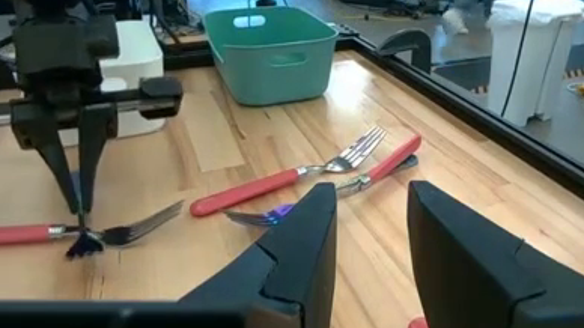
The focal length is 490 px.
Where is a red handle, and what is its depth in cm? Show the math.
Pixel: (229, 197)
Endpoints: (191, 211), (296, 175)
Size in the image = √((296 - 191)² + (211 - 175)²) = 111 px
Real size ≈ 9.4 cm
Distance = focal length × real size / size in the image = 490 × 9.4 / 111 = 41.5 cm
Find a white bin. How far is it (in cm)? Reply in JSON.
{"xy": [560, 9], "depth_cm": 222.5}
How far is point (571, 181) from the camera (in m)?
0.432
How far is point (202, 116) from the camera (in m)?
0.566
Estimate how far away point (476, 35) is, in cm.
406.4
